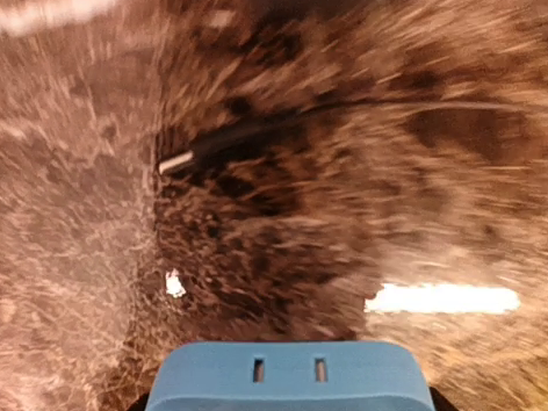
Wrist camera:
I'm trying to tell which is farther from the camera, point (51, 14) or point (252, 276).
point (252, 276)
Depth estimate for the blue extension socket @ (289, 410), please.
2.7 in
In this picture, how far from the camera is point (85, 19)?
3.2 in
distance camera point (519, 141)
3.7 in
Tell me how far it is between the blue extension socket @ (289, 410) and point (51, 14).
4.1 in
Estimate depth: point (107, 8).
3.2 in
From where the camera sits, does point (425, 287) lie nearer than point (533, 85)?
no
